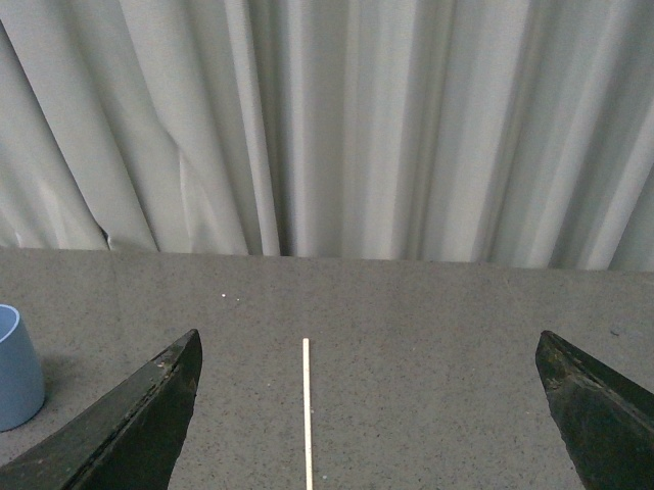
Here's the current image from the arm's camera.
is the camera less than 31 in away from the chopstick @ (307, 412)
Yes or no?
Yes.

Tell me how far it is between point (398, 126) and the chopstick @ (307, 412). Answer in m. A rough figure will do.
It comes to 0.39 m.

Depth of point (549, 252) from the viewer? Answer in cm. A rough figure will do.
Close to 66 cm.

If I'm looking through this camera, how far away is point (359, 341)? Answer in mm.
500 mm.

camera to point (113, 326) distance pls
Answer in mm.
The camera is 522 mm from point (113, 326).

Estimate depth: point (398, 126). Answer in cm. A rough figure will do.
I'd say 56 cm.

